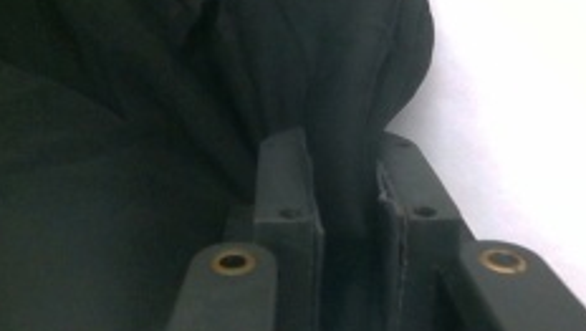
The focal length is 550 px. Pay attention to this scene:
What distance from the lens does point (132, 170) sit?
157mm

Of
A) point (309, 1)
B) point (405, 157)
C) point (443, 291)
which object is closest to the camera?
point (443, 291)

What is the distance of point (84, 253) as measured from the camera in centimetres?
14.4

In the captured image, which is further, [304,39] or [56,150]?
[56,150]

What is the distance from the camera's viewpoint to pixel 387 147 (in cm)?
10.1

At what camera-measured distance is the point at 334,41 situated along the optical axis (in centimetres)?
10.5

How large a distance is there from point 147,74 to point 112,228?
0.145 feet

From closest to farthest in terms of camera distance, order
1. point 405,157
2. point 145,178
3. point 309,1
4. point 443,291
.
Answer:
1. point 443,291
2. point 405,157
3. point 309,1
4. point 145,178

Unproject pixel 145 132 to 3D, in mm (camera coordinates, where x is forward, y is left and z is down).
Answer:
(161, 43, -10)

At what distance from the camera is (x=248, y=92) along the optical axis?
13.5cm

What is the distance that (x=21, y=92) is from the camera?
0.549 ft

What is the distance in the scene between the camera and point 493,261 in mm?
69

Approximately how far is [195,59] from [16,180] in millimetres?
62

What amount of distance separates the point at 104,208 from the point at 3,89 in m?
0.054

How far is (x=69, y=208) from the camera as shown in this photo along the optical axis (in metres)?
0.151

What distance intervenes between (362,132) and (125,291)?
0.080m

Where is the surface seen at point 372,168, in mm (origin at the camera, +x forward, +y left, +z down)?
(94, -14, 0)

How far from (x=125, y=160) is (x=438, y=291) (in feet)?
0.361

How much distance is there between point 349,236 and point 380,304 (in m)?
0.012

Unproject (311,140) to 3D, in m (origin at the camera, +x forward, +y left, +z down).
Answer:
(0.097, -0.003, -0.005)

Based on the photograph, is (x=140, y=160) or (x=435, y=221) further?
(x=140, y=160)

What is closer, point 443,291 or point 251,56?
point 443,291

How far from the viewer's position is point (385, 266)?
0.084 meters
